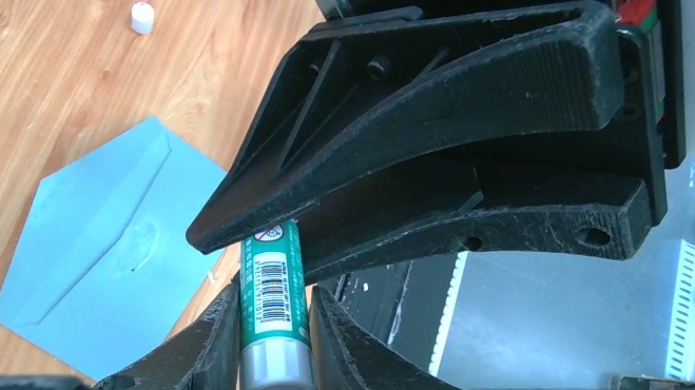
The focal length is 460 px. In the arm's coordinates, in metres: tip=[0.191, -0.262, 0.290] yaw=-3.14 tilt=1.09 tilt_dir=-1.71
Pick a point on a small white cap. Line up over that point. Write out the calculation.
Small white cap: at (142, 17)
Going straight down, the gripper lands at: (276, 293)
Gap right in the image ≈ -0.062 m
Gap up in the image ≈ 0.268 m
Image right, in the arm's axes = (cos(yaw), sin(yaw)) = (cos(-3.14), sin(-3.14)) = (-1.000, -0.002)
Image up, in the arm's axes = (-sin(yaw), cos(yaw)) = (0.002, -1.000)
Move = gap right × image right + gap up × image up = -0.062 × (-1.000, -0.002) + 0.268 × (0.002, -1.000) = (0.063, -0.268) m
New position = tip + move = (0.191, -0.262) + (0.063, -0.268) = (0.254, -0.530) m
Length of the move = √(0.063² + (-0.268)²) = 0.275 m
Already lined up (within 0.02 m)? 0.275 ≥ 0.02, so no
